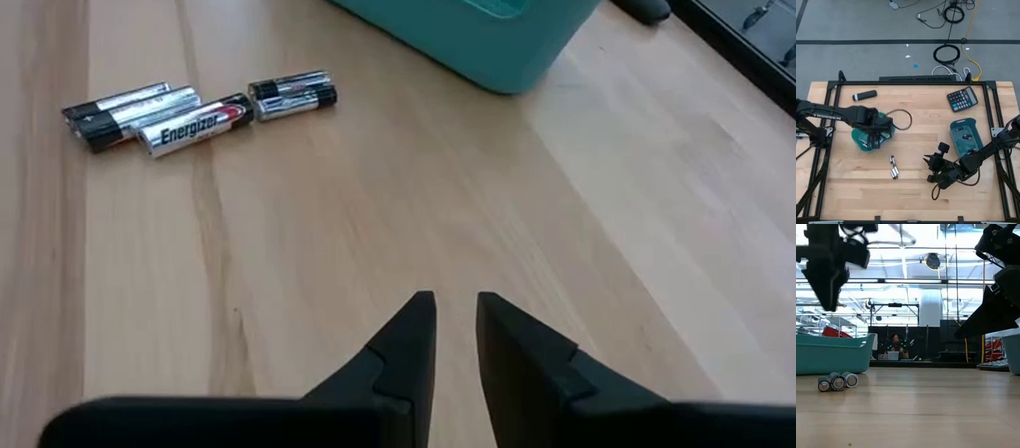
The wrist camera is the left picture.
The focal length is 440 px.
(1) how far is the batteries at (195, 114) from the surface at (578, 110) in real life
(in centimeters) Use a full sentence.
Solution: Measured point to point, the surface at (578, 110) and the batteries at (195, 114) are 24.3 centimeters apart.
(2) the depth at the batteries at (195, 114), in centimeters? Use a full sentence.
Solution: The distance between the lens and the batteries at (195, 114) is 20.0 centimeters.
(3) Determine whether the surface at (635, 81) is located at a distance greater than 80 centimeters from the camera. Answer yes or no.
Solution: no
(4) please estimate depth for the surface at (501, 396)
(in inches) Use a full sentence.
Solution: From the viewpoint of this photo, the surface at (501, 396) is 3.3 inches away.
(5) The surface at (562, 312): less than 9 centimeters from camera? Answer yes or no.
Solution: no
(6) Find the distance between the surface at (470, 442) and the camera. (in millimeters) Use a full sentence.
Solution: The estimated depth of the surface at (470, 442) from the camera is 153 millimeters.
